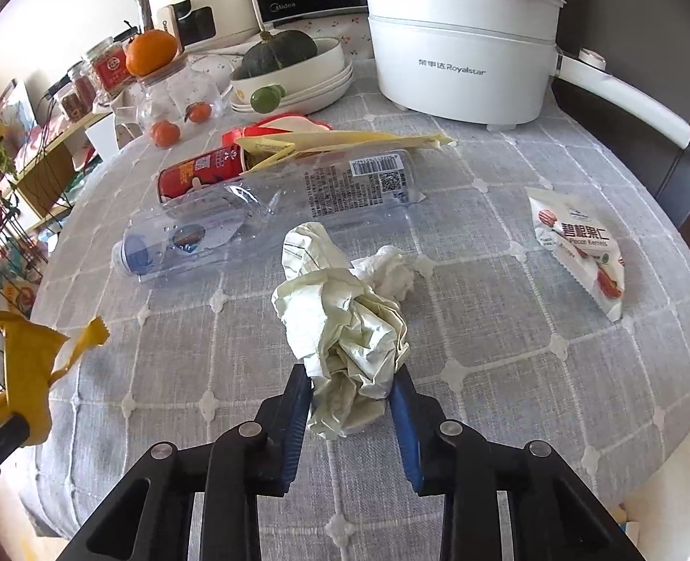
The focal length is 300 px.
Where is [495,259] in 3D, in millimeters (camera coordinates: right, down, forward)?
(101, -15, 185)

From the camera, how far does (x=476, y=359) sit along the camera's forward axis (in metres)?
0.15

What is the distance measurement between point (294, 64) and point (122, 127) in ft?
1.57

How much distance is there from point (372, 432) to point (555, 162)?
30.0 cm

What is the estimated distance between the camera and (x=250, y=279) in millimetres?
202

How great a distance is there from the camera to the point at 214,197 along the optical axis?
6.84 inches

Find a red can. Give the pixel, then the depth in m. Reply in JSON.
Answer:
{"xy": [201, 172], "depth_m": 0.217}

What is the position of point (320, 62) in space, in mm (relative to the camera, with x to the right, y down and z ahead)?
(-29, -249, 277)

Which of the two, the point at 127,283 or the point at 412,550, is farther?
the point at 127,283

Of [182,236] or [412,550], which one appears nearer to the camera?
[412,550]

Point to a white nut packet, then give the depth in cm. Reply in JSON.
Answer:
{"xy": [582, 245], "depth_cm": 15.2}

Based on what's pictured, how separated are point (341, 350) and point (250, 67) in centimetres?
35.9

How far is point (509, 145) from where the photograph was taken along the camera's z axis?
0.841 ft

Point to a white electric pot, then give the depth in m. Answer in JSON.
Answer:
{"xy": [461, 50], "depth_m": 0.201}

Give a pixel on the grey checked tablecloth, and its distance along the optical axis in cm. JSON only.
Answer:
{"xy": [495, 343], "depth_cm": 15.3}

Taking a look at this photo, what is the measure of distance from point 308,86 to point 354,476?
1.181 feet

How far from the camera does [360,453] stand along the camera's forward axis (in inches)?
5.19

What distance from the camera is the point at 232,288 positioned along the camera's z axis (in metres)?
0.20

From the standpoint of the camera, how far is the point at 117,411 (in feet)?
0.50

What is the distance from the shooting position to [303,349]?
110 millimetres

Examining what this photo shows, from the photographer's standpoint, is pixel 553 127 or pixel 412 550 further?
pixel 553 127

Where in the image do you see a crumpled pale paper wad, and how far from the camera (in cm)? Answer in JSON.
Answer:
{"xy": [348, 337], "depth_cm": 11.4}

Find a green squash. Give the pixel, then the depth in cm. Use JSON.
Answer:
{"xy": [278, 52], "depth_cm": 27.8}
